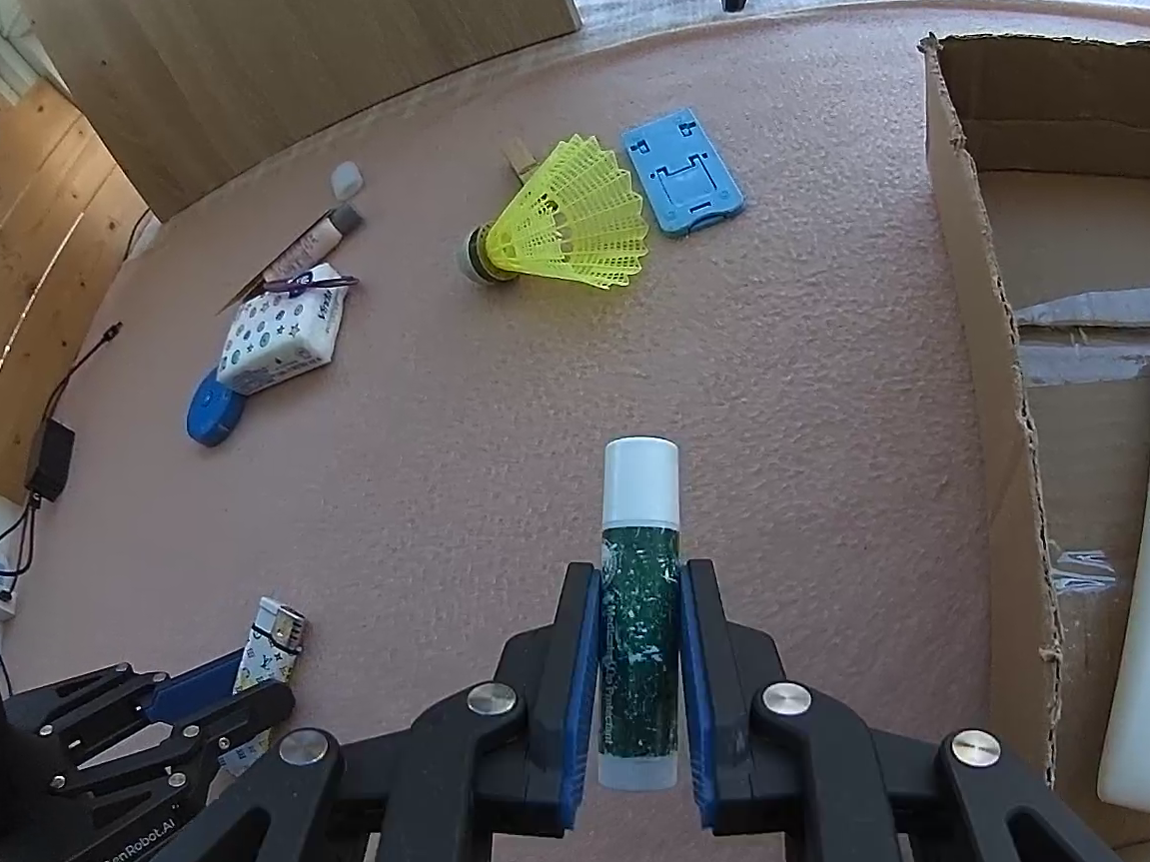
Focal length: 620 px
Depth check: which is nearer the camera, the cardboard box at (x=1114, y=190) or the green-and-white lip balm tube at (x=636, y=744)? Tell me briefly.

Closer: the green-and-white lip balm tube

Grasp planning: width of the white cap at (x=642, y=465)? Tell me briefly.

Roughly 0.015 metres.

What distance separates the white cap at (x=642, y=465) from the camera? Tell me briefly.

It's about 0.126 metres away.

